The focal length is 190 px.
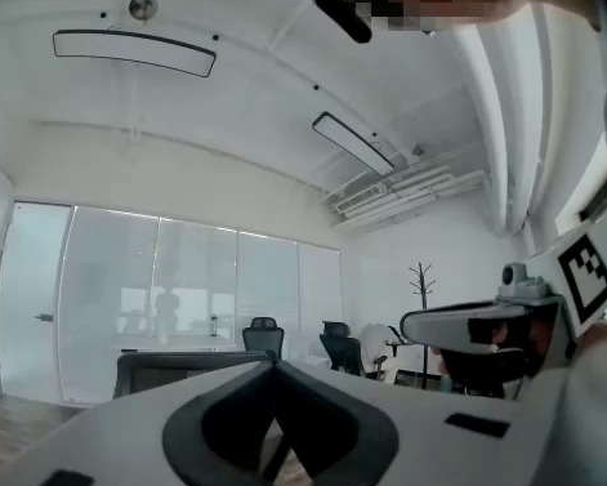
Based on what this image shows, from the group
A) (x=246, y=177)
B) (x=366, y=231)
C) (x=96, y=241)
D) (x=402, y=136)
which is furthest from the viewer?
(x=366, y=231)

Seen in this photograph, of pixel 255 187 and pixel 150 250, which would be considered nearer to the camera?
pixel 150 250

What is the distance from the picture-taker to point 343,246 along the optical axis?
412.9 cm

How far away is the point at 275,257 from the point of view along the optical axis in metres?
2.990

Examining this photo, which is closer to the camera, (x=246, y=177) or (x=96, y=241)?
(x=96, y=241)

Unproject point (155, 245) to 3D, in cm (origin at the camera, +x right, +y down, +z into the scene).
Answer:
(-176.6, -2.1, 194.4)

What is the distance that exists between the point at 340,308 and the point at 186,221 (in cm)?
306.0

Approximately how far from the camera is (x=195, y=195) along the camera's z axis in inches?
95.61

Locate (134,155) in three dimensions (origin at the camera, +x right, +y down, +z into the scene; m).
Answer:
(-2.201, -1.291, 1.986)

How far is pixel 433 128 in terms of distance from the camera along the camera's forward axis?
216.9 cm

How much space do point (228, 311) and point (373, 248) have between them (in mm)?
2821

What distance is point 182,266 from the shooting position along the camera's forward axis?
2086 mm

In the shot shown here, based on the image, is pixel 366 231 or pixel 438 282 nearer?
pixel 438 282

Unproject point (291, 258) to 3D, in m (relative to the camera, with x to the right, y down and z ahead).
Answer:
(-0.188, 0.252, 3.188)

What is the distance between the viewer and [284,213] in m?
3.345

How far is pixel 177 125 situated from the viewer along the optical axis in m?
2.049

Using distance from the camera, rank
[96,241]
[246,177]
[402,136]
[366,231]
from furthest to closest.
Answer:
[366,231]
[246,177]
[402,136]
[96,241]

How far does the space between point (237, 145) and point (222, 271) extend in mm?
1796

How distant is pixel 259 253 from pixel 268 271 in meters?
0.304

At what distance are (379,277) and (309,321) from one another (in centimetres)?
149.0

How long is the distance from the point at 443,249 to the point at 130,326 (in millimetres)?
4347

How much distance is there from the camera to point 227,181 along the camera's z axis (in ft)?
9.223

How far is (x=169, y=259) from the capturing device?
2.007 metres
